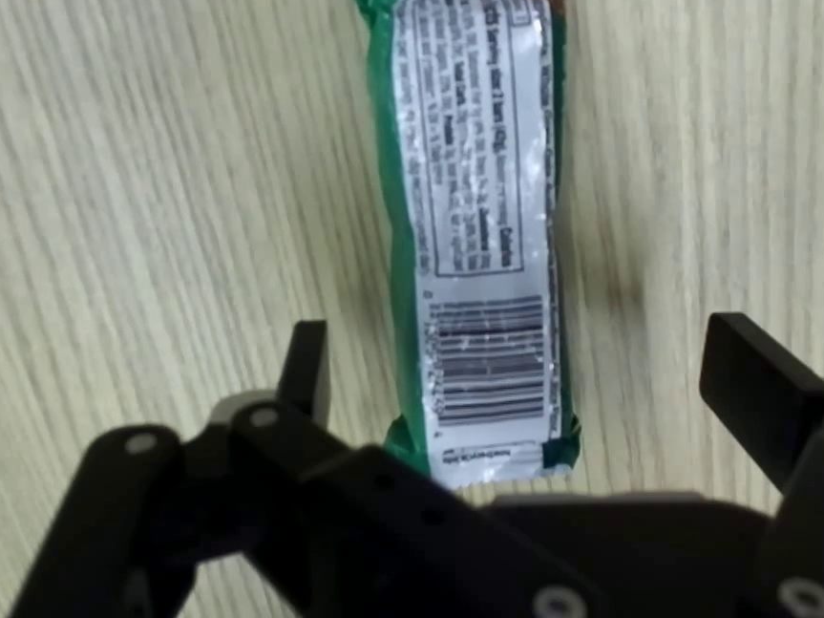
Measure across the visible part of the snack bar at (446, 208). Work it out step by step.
True size ≈ 3.7 cm
Opposite edges: (387, 210), (556, 205)
Size in pixels = sqrt((556 - 387)^2 + (210 - 205)^2) = 169 px
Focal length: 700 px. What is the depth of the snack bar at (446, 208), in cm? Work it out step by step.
Distance from the camera = focal length * true size / size in pixels = 700 * 3.7 / 169 = 15.3 cm
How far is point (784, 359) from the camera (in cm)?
13.2
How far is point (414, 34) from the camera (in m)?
0.140
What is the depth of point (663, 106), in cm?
16.6
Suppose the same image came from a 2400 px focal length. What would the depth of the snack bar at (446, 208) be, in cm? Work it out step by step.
Distance from the camera = focal length * true size / size in pixels = 2400 * 3.7 / 169 = 52.5 cm
